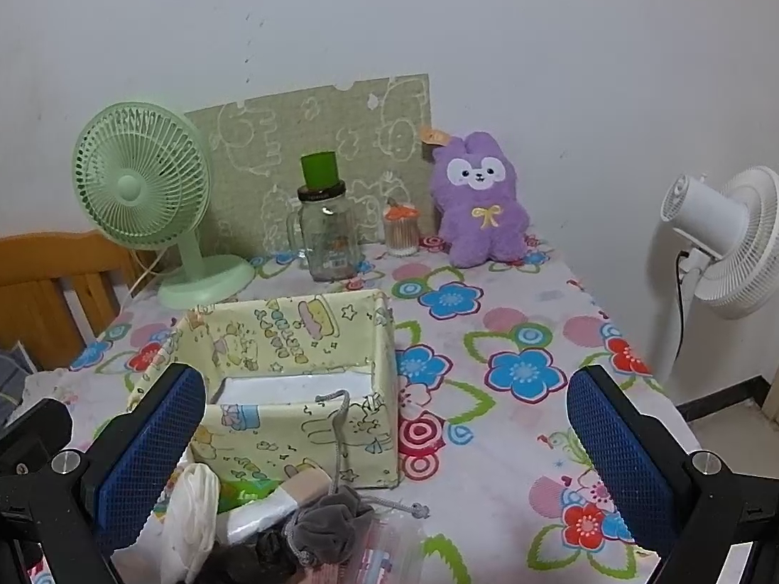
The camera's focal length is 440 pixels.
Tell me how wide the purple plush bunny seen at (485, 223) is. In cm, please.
Around 11.9 centimetres.
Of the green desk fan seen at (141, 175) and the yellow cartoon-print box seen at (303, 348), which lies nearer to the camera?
The yellow cartoon-print box.
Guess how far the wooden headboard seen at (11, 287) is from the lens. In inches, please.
Around 30.7 inches.
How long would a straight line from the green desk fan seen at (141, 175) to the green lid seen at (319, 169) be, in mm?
Around 248 millimetres.
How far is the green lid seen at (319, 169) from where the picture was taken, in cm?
Around 60.8 centimetres.
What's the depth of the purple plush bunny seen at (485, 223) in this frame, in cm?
Around 62.3 centimetres.
